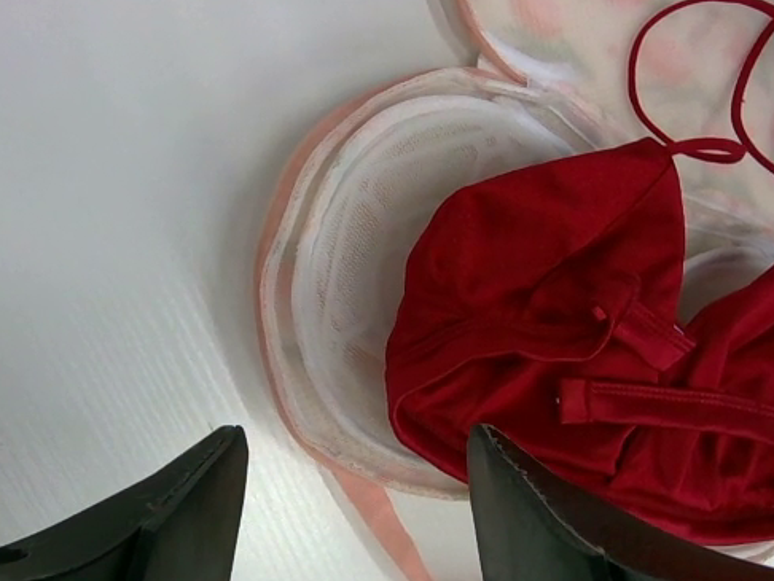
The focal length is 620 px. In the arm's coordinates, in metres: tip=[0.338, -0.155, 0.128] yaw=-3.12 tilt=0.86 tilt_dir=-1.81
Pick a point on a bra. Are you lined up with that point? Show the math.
Bra: pixel (539, 330)
Where the gripper would land if lowered vertically: (286, 399)
Gap right in the picture ≈ 0.087 m
Gap up in the picture ≈ 0.027 m
Picture right, in the arm's axes = (cos(yaw), sin(yaw)) = (cos(-3.12), sin(-3.12)) = (-1.000, -0.022)
Picture up, in the arm's axes = (-sin(yaw), cos(yaw)) = (0.022, -1.000)
Move = gap right × picture right + gap up × picture up = 0.087 × (-1.000, -0.022) + 0.027 × (0.022, -1.000) = (-0.086, -0.029) m
Goal = tip + move = (0.338, -0.155) + (-0.086, -0.029) = (0.252, -0.184) m
Length of the move = √((-0.086)² + (-0.029)²) = 0.091 m
Lined up (within 0.02 m)? 0.091 ≥ 0.02, so no
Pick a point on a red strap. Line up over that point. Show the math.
Red strap: pixel (588, 400)
Where the gripper would land if lowered vertically: (286, 399)
Gap right in the picture ≈ 0.116 m
Gap up in the picture ≈ -0.001 m
Picture right, in the arm's axes = (cos(yaw), sin(yaw)) = (cos(-3.12), sin(-3.12)) = (-1.000, -0.022)
Picture up, in the arm's axes = (-sin(yaw), cos(yaw)) = (0.022, -1.000)
Move = gap right × picture right + gap up × picture up = 0.116 × (-1.000, -0.022) + (-0.001) × (0.022, -1.000) = (-0.116, -0.002) m
Goal = tip + move = (0.338, -0.155) + (-0.116, -0.002) = (0.222, -0.157) m
Length of the move = √((-0.116)² + (-0.002)²) = 0.116 m
Already lined up (within 0.02 m)? 0.116 ≥ 0.02, so no
